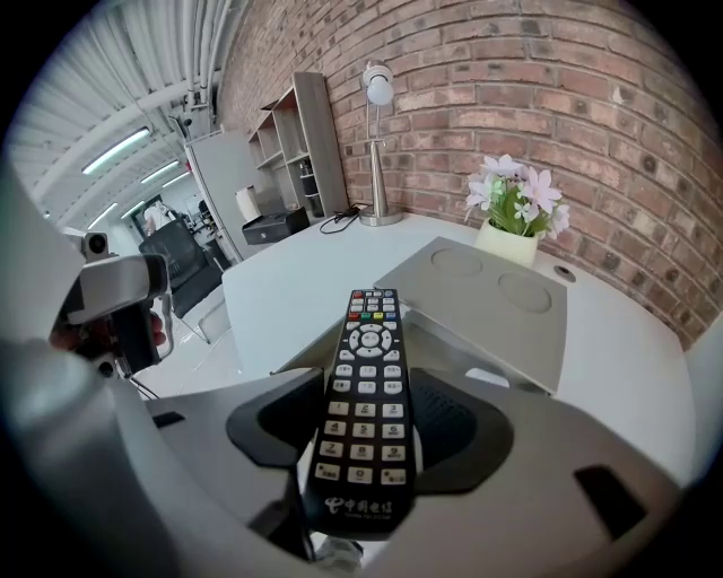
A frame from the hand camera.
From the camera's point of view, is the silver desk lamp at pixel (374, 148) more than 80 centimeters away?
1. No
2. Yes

1

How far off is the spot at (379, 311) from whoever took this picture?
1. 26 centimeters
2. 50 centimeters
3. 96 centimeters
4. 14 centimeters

4

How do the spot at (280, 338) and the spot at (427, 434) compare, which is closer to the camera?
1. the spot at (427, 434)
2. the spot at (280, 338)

1

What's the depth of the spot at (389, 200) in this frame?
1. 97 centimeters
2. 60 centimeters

2

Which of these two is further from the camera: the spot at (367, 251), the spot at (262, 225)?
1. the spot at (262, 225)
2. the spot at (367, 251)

1

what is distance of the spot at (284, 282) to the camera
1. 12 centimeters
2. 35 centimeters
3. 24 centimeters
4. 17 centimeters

2

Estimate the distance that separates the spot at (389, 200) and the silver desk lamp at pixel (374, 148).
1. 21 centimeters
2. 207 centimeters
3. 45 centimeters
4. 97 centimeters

1

